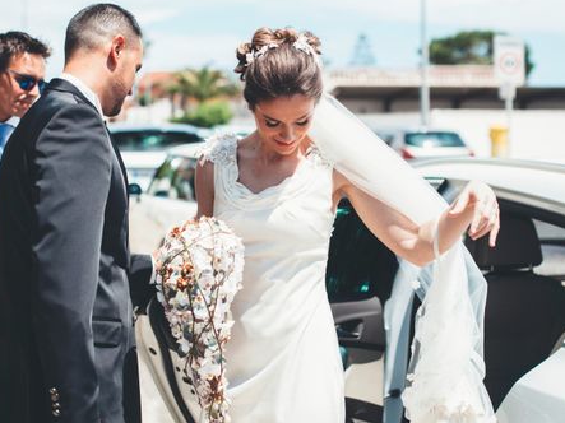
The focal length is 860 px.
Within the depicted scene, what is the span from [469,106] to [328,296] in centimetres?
3928

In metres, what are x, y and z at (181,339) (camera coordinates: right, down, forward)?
(-0.29, 0.37, 2.51)

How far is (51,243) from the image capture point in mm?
2089

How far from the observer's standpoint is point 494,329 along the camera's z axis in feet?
12.6

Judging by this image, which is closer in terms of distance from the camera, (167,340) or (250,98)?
(250,98)

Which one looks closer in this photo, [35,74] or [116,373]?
[116,373]

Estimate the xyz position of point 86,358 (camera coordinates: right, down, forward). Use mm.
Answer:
(-484, 362, 2129)

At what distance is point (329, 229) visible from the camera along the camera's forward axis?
275 centimetres

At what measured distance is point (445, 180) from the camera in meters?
3.48

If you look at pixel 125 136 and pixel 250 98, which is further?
pixel 125 136

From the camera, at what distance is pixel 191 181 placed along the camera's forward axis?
8.35 metres

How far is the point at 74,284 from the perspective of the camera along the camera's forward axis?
6.88 feet

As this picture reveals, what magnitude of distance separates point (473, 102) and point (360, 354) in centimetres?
3938

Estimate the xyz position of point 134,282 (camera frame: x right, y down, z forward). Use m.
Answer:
(-0.46, 0.22, 2.68)

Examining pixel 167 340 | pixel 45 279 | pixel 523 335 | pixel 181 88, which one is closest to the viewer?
pixel 45 279

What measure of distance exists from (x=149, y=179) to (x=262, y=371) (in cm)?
943

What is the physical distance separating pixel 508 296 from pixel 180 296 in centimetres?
196

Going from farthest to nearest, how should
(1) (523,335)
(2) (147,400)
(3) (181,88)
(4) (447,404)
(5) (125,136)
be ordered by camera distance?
1. (3) (181,88)
2. (5) (125,136)
3. (2) (147,400)
4. (1) (523,335)
5. (4) (447,404)

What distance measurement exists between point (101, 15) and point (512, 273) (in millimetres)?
2416

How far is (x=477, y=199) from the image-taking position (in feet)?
7.86

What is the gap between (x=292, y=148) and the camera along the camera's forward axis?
2.71m

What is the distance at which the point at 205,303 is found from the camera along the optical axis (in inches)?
96.5

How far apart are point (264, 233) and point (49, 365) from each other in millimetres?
811
